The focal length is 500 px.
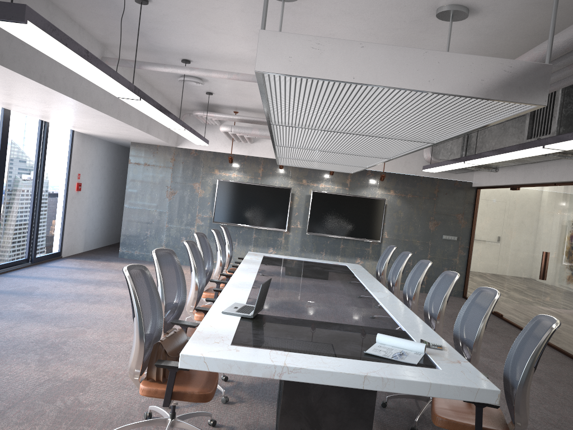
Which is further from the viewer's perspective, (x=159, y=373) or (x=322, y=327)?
(x=322, y=327)

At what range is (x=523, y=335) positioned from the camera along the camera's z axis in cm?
333

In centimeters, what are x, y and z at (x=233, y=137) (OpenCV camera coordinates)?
(-107, -155, 992)

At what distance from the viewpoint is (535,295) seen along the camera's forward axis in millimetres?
7934

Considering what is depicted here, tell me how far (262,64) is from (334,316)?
8.64ft

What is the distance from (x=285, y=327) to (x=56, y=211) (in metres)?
7.39

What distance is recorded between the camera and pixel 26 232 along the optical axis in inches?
342

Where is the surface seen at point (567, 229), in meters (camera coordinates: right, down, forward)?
(4.11, 0.21, 7.27)

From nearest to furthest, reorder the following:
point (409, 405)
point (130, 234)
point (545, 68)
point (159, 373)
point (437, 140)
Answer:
1. point (545, 68)
2. point (159, 373)
3. point (437, 140)
4. point (409, 405)
5. point (130, 234)

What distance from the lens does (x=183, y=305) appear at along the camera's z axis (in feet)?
14.6

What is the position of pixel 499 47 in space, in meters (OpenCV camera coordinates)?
(2.00, -1.56, 4.64)

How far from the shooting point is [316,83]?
249 cm

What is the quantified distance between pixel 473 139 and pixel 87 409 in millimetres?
7264

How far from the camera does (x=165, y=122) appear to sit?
19.3 feet

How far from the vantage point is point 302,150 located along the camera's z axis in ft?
19.7

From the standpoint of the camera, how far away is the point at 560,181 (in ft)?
24.1

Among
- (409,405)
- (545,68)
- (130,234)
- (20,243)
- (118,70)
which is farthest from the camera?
(130,234)

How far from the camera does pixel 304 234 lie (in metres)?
10.9

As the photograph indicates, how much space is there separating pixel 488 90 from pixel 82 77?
15.8ft

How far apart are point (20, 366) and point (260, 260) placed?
3700 mm

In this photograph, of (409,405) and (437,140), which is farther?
(409,405)

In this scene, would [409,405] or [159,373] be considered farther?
[409,405]

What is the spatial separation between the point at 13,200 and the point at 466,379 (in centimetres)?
767
